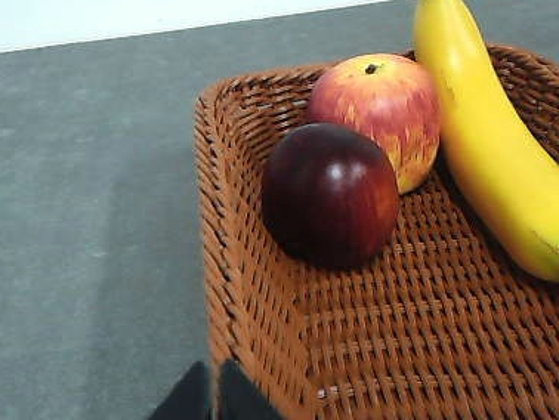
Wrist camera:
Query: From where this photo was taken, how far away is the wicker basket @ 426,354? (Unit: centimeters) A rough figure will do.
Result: 28 centimeters from the camera.
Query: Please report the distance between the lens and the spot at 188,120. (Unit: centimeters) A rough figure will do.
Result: Estimated at 50 centimeters.
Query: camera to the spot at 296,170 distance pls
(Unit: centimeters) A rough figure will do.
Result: Maybe 30 centimeters.
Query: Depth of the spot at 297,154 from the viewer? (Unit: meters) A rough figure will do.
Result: About 0.31 meters from the camera.
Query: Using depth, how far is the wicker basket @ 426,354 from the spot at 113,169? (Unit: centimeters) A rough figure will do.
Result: I get 25 centimeters.
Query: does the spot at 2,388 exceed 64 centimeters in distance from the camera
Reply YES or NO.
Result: NO
